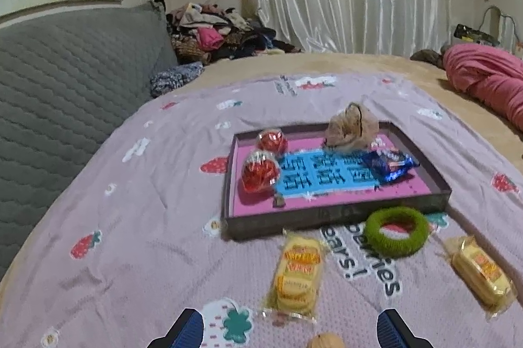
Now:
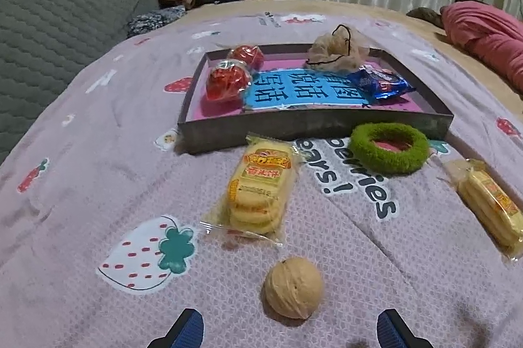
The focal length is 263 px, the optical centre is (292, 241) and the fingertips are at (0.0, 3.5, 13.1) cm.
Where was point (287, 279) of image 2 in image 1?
out of view
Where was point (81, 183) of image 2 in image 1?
[140, 261]
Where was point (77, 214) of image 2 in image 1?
[141, 289]
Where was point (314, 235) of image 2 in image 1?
[339, 312]
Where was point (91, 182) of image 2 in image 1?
[149, 261]
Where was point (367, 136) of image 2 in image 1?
[378, 223]
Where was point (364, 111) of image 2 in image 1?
[376, 201]
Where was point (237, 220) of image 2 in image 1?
[283, 304]
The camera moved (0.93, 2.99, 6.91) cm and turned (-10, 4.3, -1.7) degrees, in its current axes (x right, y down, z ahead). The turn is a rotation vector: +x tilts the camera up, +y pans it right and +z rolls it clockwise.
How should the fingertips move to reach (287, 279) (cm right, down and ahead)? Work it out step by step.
In image 1: out of view, so can't triangulate
Depth by eye ≈ 14.0 cm
Right of the camera = (x - centre x) * depth / focal length = (287 - 292) * 14.0 / 263 = -0.3 cm
Down from the camera = (y - centre y) * depth / focal length = (279 - 241) * 14.0 / 263 = 2.0 cm
From the fingertips = (right, down, depth) - fingertips = (-0.3, 2.0, 14.0) - (0.0, 3.5, 13.1) = (-0.3, -1.5, 0.9) cm
Between the fingers? maybe
